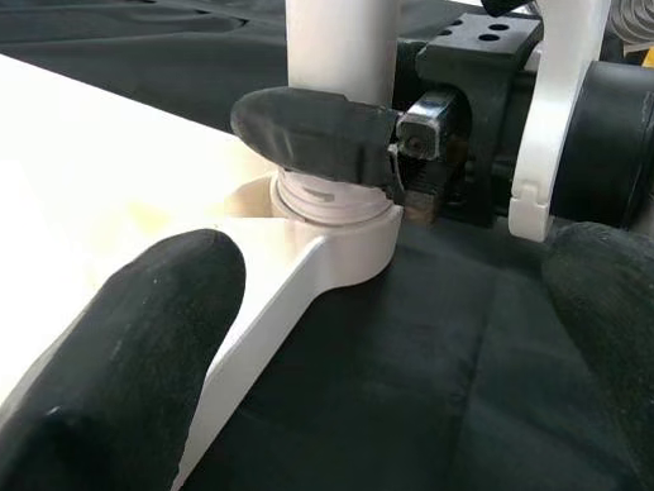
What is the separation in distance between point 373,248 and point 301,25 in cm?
9.6

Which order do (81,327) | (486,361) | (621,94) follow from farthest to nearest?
1. (486,361)
2. (621,94)
3. (81,327)

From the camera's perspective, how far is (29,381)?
6.2 centimetres

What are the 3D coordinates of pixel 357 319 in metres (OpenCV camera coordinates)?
(0.013, 0.031, 0.219)

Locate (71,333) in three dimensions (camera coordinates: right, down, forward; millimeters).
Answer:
(-32, 11, 67)

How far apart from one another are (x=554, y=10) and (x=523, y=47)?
17 mm

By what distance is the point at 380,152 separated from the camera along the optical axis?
14.2 cm

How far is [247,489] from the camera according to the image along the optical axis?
0.555ft

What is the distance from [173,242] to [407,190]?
0.256ft

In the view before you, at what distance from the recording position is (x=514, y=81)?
0.132m

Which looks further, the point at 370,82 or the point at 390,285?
the point at 390,285

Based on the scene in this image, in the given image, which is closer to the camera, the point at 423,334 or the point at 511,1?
the point at 511,1

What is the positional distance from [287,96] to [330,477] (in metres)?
0.125

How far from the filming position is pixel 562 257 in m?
0.091

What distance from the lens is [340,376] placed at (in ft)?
0.659

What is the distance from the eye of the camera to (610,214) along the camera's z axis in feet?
0.423

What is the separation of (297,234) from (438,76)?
0.300ft

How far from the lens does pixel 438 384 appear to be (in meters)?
0.200

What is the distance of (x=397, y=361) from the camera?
207 mm

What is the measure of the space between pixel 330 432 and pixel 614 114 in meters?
0.136

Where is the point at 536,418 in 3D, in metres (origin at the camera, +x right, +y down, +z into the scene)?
(0.078, 0.064, 0.190)

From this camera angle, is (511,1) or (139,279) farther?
(511,1)

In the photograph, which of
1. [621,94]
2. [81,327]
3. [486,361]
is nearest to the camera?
[81,327]
